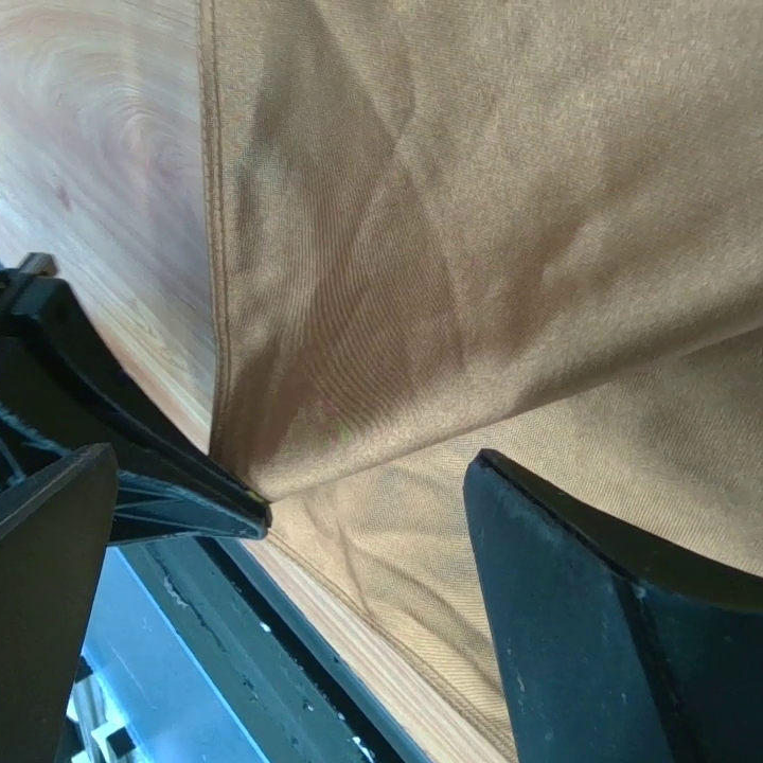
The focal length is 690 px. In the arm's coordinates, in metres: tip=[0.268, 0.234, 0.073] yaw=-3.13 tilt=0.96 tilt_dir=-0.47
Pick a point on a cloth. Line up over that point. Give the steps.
Cloth: at (574, 240)
Spot straight below the gripper: (469, 373)
Error right in the image: about 0.024 m
Error up in the image: about 0.043 m
Image right, in the arm's axes = (cos(yaw), sin(yaw)) = (cos(-3.13), sin(-3.13)) = (-1.000, -0.012)
Image up, in the arm's axes = (-sin(yaw), cos(yaw)) = (0.012, -1.000)
Move = error right * image right + error up * image up = 0.024 * (-1.000, -0.012) + 0.043 * (0.012, -1.000) = (-0.023, -0.043) m
New position = tip + move = (0.268, 0.234) + (-0.023, -0.043) = (0.245, 0.191) m
Distance to move = sqrt((-0.023)^2 + (-0.043)^2) = 0.049 m
Lined up before moving (within 0.02 m)? 0.049 >= 0.02, so no
